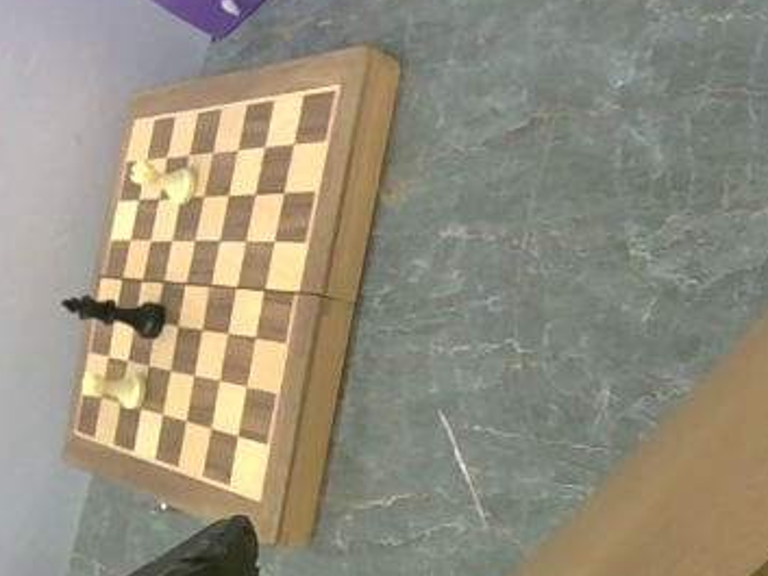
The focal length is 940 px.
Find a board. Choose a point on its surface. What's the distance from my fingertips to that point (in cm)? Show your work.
Where the fingertips would meet: at (473, 535), depth ≈ 14.9 cm
Board: at (244, 255), depth ≈ 57.8 cm
Forward = object depth − fingertip depth = 57.8 − 14.9 = 42.9 cm
Right of the fingertips ≈ -14.4 cm
Down from the fingertips ≈ -12.3 cm
Distance = √(forward² + right² + down²) = √(42.9² + (-14.4)² + (-12.3)²) = 46.9 cm
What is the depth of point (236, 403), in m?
0.566
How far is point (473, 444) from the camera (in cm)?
46.7
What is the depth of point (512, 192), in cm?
47.0
